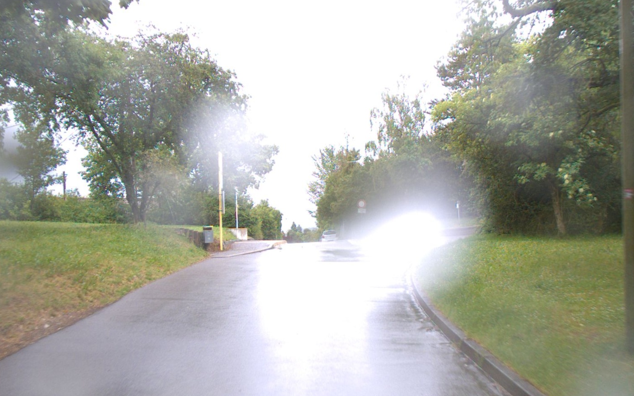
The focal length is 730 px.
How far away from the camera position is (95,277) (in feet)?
41.8

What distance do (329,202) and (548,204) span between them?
44.4 m

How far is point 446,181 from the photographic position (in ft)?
165

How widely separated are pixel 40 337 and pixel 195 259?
11.7m

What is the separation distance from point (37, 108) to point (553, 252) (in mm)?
15722

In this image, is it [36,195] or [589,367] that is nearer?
[589,367]

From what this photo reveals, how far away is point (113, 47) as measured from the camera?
78.4 ft

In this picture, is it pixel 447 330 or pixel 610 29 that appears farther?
pixel 610 29

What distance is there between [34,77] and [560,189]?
15.7 metres

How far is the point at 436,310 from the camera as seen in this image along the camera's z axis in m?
10.6

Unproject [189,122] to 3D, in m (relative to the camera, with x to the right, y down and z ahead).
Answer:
(-4.41, -2.47, 25.18)

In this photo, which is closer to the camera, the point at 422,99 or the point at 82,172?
the point at 82,172

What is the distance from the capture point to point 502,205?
80.4ft

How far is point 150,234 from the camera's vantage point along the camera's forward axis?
21481 millimetres

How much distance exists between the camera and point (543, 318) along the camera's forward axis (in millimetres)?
8121

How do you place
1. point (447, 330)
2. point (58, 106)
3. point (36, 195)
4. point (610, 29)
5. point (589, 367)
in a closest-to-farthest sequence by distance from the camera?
point (589, 367)
point (447, 330)
point (610, 29)
point (58, 106)
point (36, 195)

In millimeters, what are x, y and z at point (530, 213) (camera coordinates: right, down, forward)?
(7246, 497, 24929)

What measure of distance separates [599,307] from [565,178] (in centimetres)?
1442

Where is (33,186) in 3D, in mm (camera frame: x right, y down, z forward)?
(-16948, -621, 43212)

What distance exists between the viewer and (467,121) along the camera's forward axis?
2342 cm

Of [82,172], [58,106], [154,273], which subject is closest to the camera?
[154,273]

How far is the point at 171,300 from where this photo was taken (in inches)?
466

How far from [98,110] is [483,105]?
1201 cm
